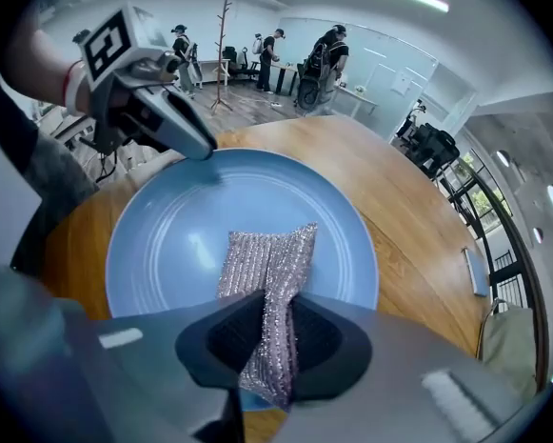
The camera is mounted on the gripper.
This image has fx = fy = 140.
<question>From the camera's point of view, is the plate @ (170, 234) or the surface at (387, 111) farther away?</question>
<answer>The surface at (387, 111), by depth.</answer>
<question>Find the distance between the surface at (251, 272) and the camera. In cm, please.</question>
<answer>That's 11.8 cm.</answer>
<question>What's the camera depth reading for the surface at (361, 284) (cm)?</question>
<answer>Close to 12.7 cm.</answer>
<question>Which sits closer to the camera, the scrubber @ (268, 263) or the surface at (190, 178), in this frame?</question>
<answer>The closer one is the scrubber @ (268, 263).</answer>
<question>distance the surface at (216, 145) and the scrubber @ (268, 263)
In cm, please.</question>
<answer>They're about 15.2 cm apart.</answer>
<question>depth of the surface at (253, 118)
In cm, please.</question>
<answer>The surface at (253, 118) sits about 198.5 cm away.</answer>
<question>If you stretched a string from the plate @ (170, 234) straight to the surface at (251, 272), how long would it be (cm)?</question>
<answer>Estimated: 9.4 cm.</answer>
